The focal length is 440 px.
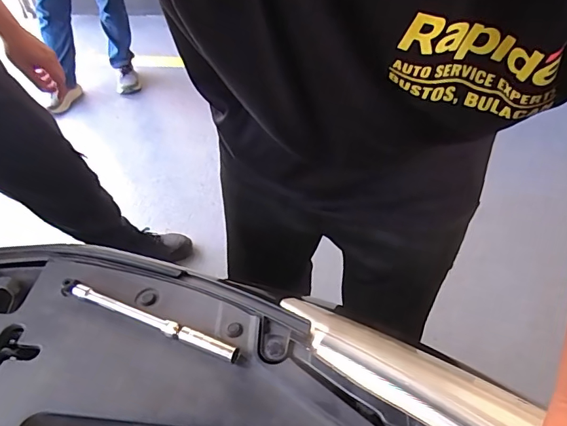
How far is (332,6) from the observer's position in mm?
235

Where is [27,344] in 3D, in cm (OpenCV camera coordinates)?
(-29.3, 15.0, 50.9)

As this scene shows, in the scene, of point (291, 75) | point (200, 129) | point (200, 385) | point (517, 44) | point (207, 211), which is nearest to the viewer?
point (517, 44)

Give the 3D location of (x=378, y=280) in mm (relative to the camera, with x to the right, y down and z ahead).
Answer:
(143, 102, 670)

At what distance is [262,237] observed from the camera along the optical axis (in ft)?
2.265

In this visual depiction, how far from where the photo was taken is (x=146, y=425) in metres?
0.428

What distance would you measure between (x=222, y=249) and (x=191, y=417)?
1123mm

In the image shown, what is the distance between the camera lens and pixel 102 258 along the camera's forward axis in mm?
603

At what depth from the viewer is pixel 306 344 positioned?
47.3 centimetres

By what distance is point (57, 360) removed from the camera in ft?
1.597

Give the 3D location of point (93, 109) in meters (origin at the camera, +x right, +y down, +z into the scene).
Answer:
(-0.983, -0.538, 2.306)

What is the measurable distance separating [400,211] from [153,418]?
0.344m

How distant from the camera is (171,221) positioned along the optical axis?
1.635 metres

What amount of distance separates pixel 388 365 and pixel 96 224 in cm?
98.0

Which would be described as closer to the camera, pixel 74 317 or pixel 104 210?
pixel 74 317

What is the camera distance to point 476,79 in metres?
0.237

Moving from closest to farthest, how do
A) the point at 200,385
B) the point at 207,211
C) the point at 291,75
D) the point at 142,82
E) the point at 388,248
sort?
the point at 291,75
the point at 200,385
the point at 388,248
the point at 207,211
the point at 142,82

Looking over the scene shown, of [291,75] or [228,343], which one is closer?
[291,75]

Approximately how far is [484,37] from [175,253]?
1331 millimetres

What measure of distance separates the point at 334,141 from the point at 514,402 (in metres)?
0.277

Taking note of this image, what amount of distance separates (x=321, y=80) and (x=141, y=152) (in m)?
1.772

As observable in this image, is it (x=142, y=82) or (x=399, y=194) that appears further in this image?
(x=142, y=82)

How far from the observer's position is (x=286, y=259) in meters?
0.722
